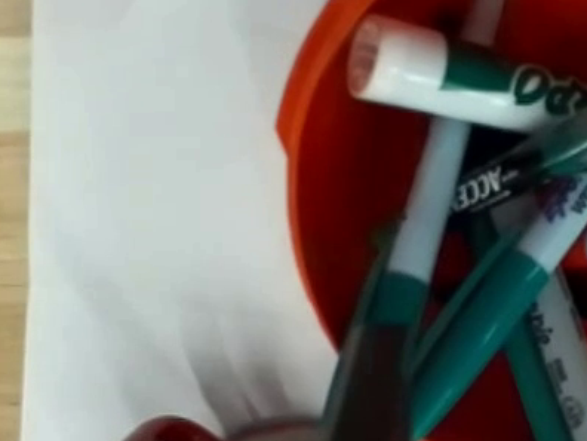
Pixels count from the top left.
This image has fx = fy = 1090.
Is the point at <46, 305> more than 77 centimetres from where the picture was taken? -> no
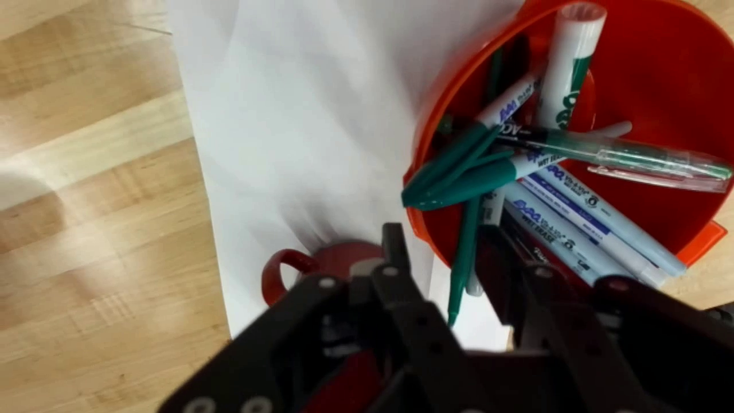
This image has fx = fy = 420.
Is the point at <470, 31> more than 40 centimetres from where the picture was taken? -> no
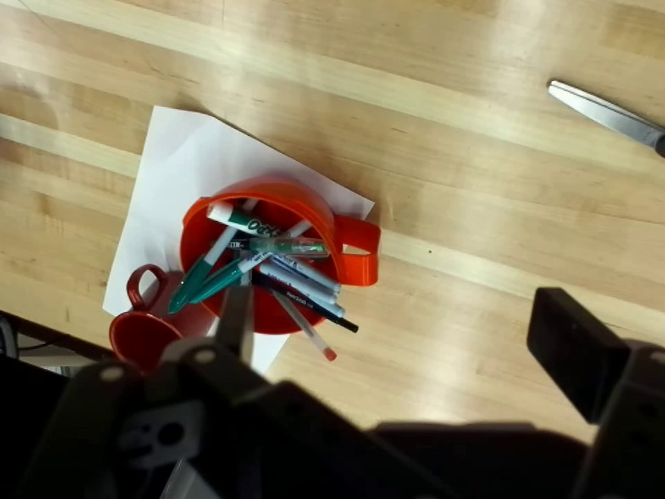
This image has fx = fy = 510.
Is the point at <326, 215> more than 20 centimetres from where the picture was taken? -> yes
